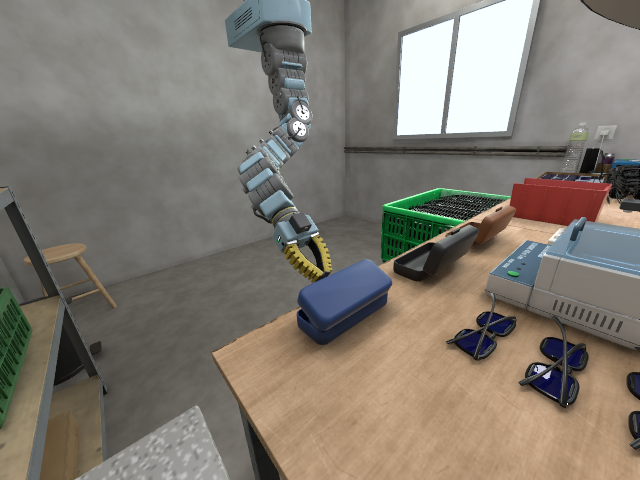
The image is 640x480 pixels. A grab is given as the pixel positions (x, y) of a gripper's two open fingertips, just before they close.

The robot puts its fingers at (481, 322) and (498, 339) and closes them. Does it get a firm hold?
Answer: Yes

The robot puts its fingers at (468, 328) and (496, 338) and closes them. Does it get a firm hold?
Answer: Yes

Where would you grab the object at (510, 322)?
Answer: [[477, 325], [497, 339]]

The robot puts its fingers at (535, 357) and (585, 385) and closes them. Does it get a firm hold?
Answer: Yes

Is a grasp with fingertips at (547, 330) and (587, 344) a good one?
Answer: No

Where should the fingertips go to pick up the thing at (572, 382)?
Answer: [[545, 358], [575, 372]]

